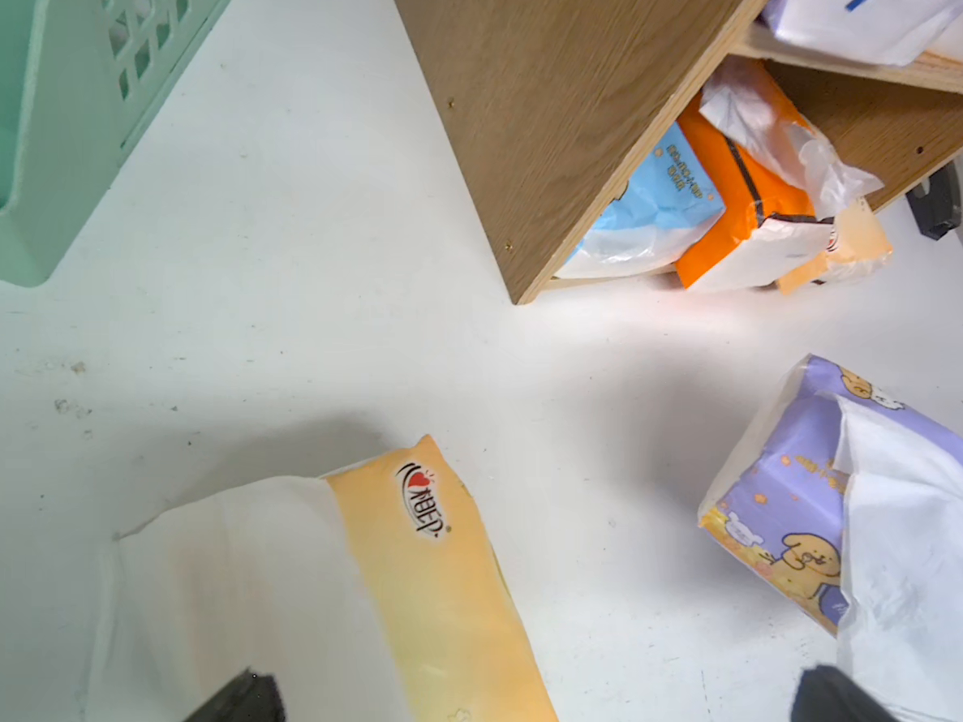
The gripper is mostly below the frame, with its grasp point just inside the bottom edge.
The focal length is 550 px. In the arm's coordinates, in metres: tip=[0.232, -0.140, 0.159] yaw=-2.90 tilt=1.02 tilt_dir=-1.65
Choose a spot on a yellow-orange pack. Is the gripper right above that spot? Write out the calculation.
Yellow-orange pack: pixel (447, 605)
Where the gripper would land: (407, 691)
Gap right in the image ≈ 0.011 m
Gap up in the image ≈ 0.025 m
Image right, in the arm's axes = (cos(yaw), sin(yaw)) = (cos(-2.90), sin(-2.90)) = (-0.971, -0.239)
Image up, in the arm's axes = (-sin(yaw), cos(yaw)) = (0.239, -0.971)
Move = gap right × image right + gap up × image up = 0.011 × (-0.971, -0.239) + 0.025 × (0.239, -0.971) = (-0.005, -0.027) m
New position = tip + move = (0.232, -0.140) + (-0.005, -0.027) = (0.227, -0.167) m
Length of the move = √((-0.005)² + (-0.027)²) = 0.027 m
Lined up (within 0.02 m)? 0.027 ≥ 0.02, so no
